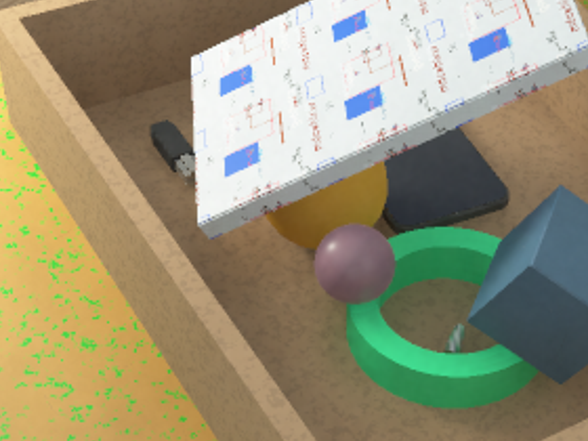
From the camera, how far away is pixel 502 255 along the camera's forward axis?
0.693 meters

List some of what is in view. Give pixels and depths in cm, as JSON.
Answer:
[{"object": "plug", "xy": [175, 150], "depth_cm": 82.0}, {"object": "book", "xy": [383, 66], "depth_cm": 72.2}]

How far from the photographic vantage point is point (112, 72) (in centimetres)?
85.8

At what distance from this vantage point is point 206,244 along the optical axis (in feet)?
2.564

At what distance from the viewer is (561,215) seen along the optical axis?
26.11 inches

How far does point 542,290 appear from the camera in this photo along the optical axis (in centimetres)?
64.5

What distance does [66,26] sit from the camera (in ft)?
2.702

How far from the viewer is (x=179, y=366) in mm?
704
